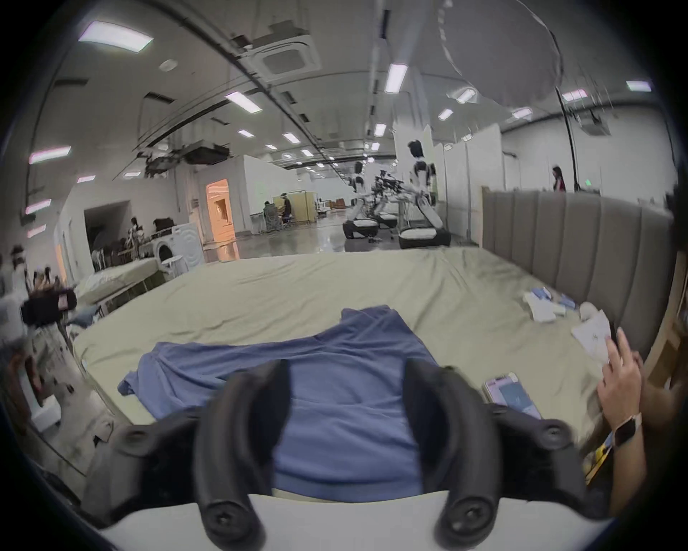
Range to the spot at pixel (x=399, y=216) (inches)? Roughly 184.2 inches from the viewpoint.
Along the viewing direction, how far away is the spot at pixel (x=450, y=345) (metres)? About 0.355 metres from the camera.
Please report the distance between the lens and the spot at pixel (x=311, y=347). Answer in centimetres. Approximately 38.1 centimetres.
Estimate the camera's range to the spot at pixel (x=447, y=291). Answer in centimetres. It's 57.8 centimetres away.
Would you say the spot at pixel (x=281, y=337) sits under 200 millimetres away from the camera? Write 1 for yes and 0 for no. 0
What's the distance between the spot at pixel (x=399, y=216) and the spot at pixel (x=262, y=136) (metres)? Roughly 6.999 metres in a straight line.
